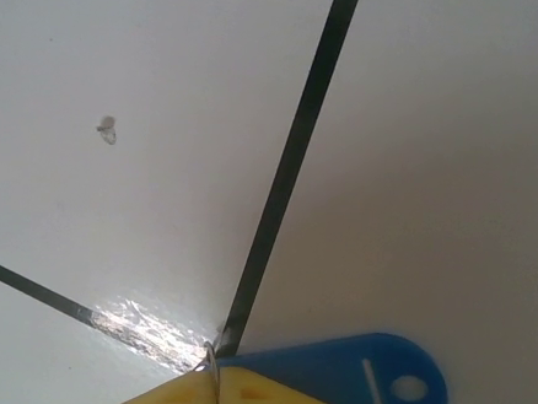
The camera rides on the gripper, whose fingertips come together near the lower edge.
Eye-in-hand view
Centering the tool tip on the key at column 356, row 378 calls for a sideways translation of 0.026 m right.
